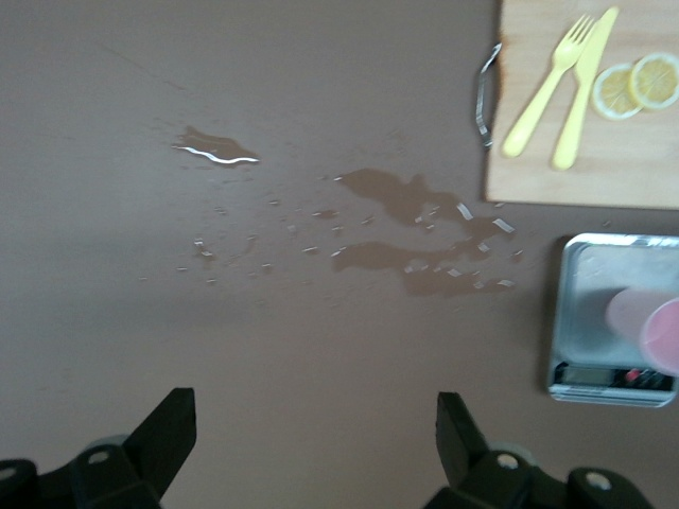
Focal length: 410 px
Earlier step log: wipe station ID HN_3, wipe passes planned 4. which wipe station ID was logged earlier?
HN_3

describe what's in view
A gray-brown surface with spilled liquid in the middle, a wooden board with yellow cutlery and lemon slices at top right, a kitchen scale with a pink cup lying on it at right, and black gripper fingers at the bottom.

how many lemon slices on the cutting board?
There are two lemon slices.

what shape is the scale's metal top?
It's roughly rectangular with rounded corners.

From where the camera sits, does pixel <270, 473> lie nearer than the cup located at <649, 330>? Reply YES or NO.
NO

